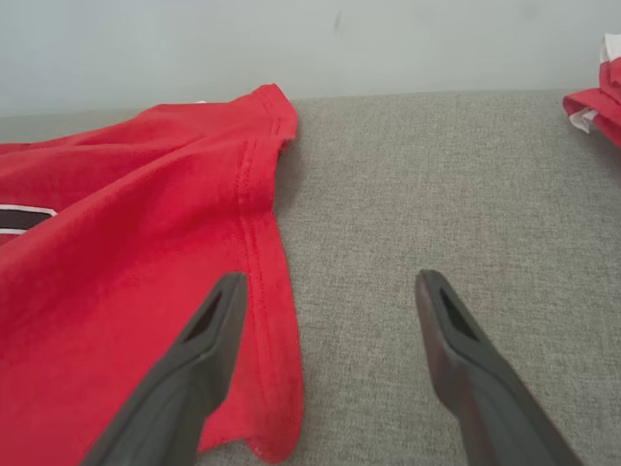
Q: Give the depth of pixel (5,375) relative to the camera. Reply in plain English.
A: Pixel (5,375) sits about 0.171 m away.
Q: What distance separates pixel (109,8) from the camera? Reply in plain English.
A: Approximately 0.435 m.
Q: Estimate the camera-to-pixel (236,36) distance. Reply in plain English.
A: Somewhere near 0.425 m.
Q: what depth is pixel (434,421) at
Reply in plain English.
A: That's 0.132 m.
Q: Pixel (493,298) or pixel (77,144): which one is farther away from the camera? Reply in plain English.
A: The farther one is pixel (77,144).
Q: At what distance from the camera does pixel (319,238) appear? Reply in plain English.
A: 0.190 m.
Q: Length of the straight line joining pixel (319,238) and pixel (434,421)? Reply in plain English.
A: 0.089 m or so.
